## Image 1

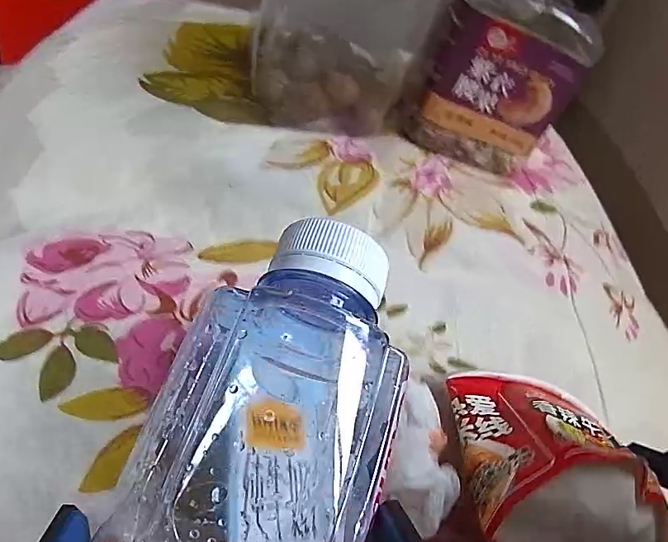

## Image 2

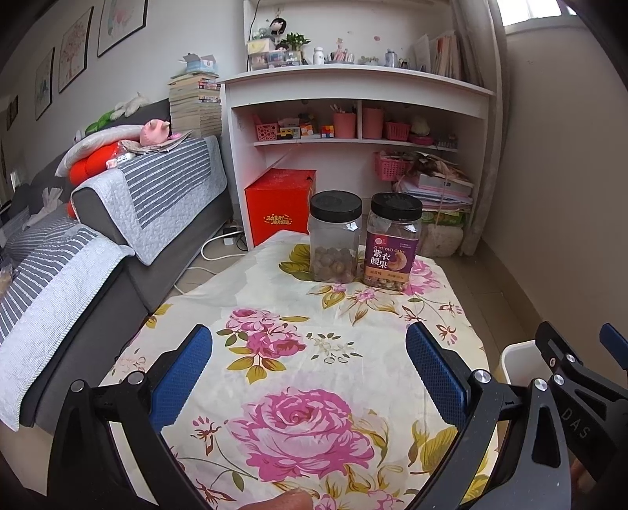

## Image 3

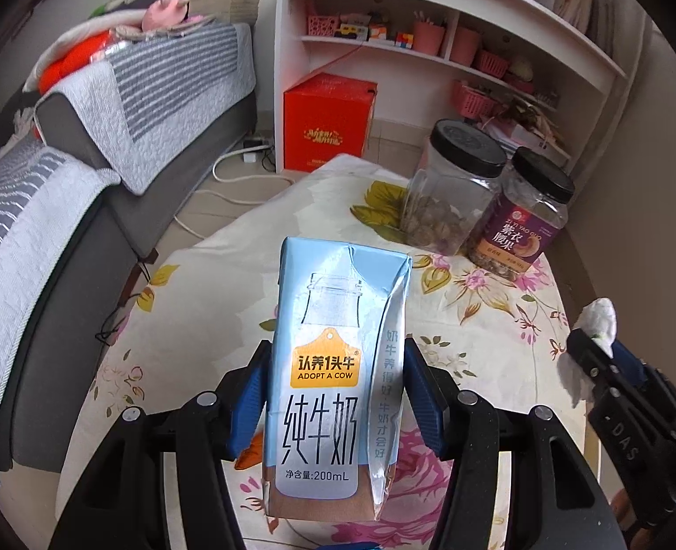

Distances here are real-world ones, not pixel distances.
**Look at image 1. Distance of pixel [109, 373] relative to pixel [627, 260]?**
15.9 inches.

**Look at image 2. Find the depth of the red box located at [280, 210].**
39.0 inches.

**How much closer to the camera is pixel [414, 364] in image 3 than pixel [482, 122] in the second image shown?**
22.0 inches.

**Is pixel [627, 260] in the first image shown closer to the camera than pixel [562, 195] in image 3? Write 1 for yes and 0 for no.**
0

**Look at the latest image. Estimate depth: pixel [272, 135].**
39.1 inches.

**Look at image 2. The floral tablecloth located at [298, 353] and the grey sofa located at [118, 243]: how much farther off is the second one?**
7.3 inches.

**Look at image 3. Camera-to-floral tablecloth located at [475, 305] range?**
12.3 inches.

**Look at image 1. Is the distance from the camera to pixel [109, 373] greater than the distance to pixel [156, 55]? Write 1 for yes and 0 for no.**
0

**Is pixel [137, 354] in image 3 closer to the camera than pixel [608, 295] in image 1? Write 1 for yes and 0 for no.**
1

